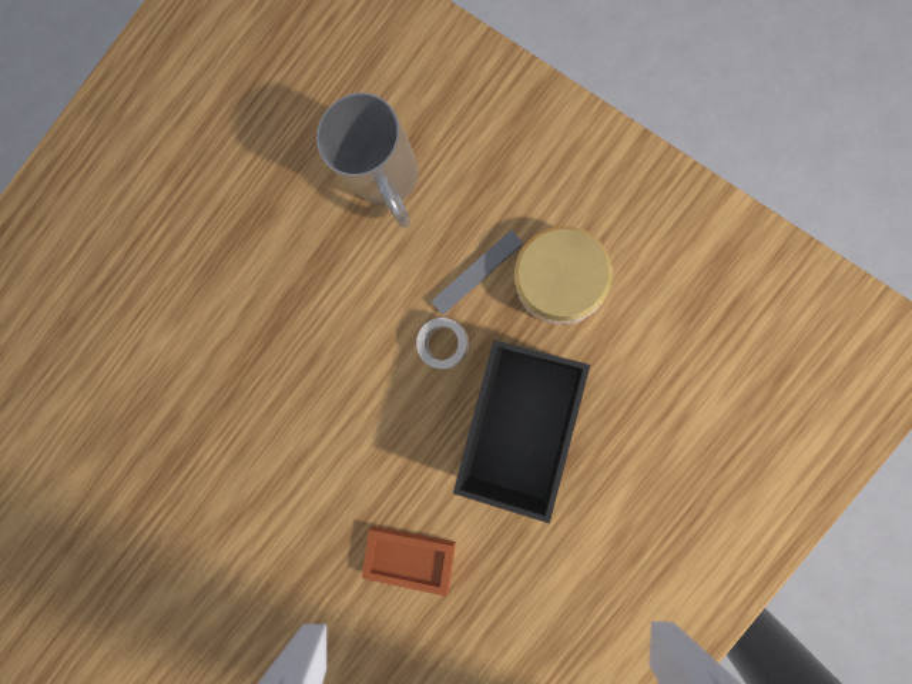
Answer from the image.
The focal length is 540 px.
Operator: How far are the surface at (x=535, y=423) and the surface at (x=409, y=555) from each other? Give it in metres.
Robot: 0.17
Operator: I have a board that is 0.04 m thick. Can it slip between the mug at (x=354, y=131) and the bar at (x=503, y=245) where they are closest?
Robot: yes
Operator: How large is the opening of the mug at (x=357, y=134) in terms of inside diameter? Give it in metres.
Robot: 0.07
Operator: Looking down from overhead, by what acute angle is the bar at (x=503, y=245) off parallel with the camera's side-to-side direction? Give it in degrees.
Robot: 41
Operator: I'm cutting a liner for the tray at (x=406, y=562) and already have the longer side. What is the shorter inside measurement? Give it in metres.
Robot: 0.03
